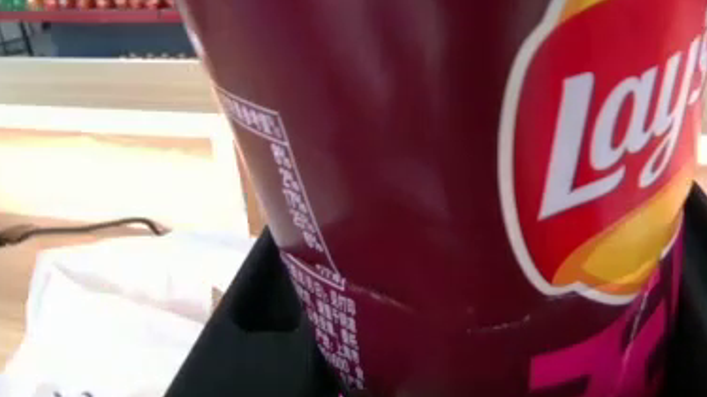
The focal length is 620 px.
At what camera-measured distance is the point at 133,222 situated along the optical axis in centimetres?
68.3

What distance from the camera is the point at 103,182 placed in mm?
690

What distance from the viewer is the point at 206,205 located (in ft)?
2.104

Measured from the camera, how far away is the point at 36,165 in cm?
72.2

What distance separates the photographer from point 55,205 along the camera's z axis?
728mm

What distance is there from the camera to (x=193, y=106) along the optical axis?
1.527ft

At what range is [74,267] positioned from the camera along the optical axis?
337 millimetres

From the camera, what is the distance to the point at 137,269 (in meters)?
0.342
